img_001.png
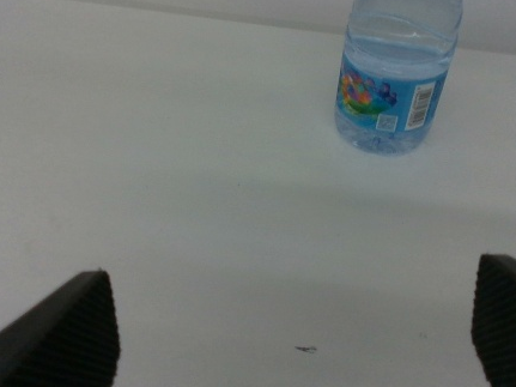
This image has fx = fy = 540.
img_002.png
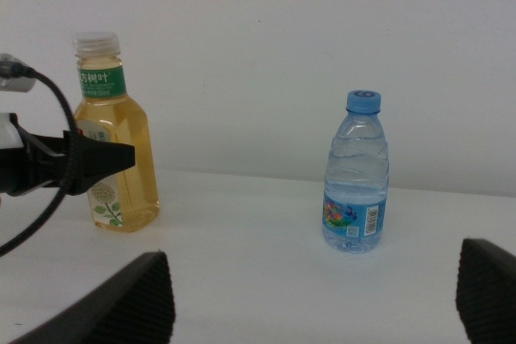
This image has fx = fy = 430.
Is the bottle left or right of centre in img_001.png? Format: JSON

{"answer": "right"}

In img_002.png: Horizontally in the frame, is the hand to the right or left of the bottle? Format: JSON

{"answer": "right"}

